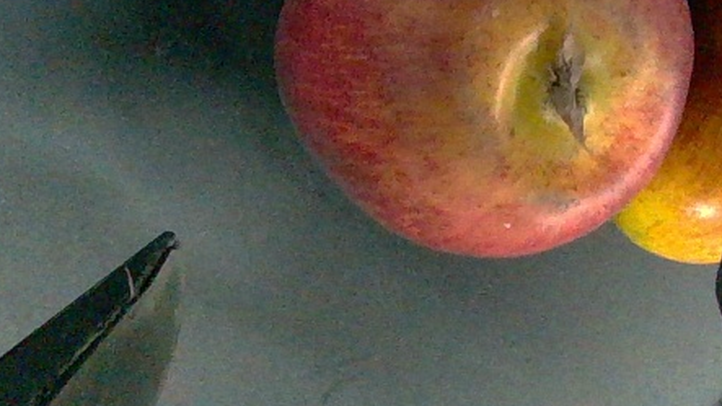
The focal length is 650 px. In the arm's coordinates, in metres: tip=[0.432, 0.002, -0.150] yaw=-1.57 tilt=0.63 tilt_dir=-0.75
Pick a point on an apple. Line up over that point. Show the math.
Apple: pixel (486, 51)
Where the gripper would land: (409, 240)
Error right in the image ~ 0.004 m
Error up in the image ~ 0.033 m
Image right, in the arm's axes = (cos(yaw), sin(yaw)) = (cos(-1.57), sin(-1.57)) = (0.001, -1.000)
Image up, in the arm's axes = (-sin(yaw), cos(yaw)) = (1.000, 0.001)
Move = error right * image right + error up * image up = 0.004 * (0.001, -1.000) + 0.033 * (1.000, 0.001) = (0.033, -0.004) m
New position = tip + move = (0.432, 0.002) + (0.033, -0.004) = (0.465, -0.002) m
Length of the move = sqrt(0.033**2 + (-0.004)**2) = 0.033 m
Lined up already (within 0.02 m)? 0.033 >= 0.02, so no
